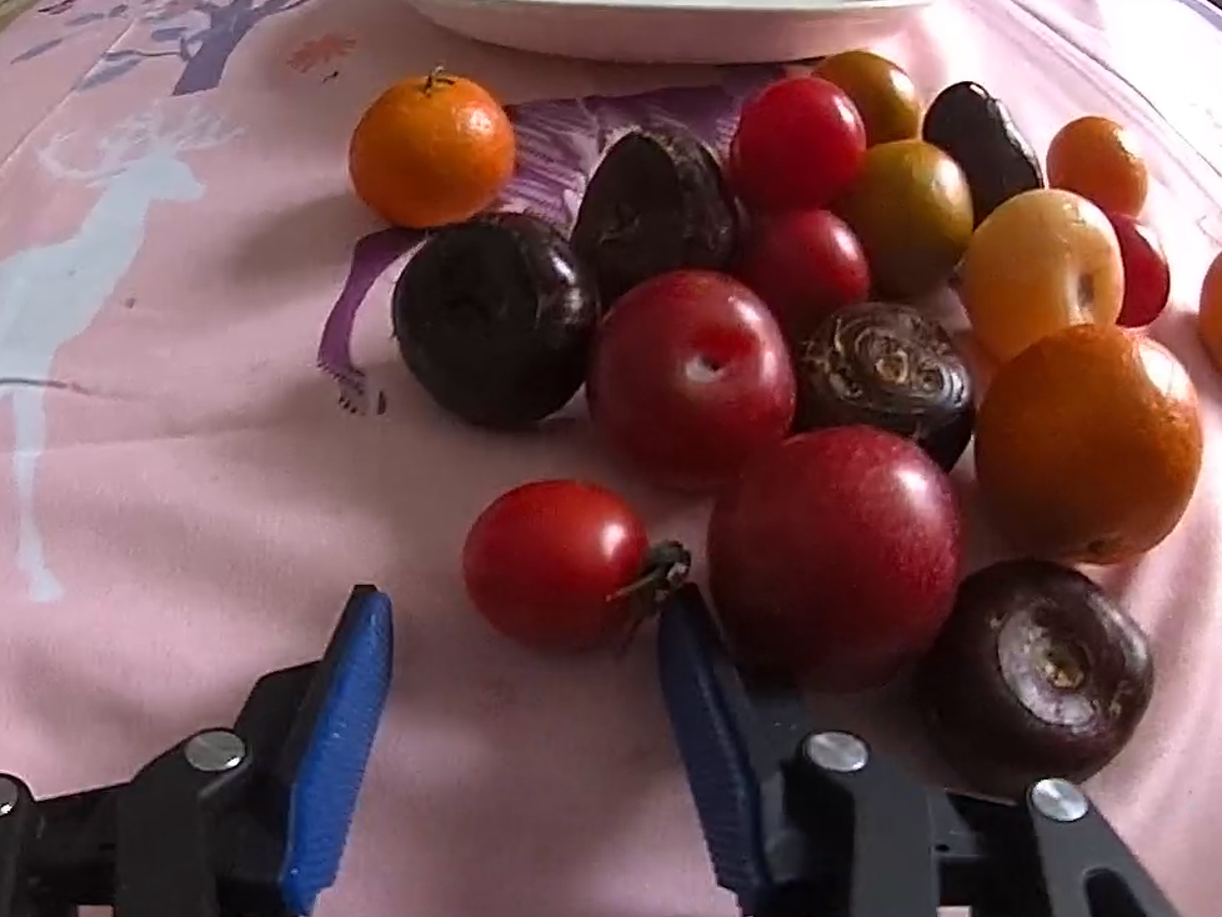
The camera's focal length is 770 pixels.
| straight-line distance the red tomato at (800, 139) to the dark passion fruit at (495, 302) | 8 centimeters |
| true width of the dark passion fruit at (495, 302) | 4 centimeters |
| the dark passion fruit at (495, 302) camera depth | 15 centimeters |
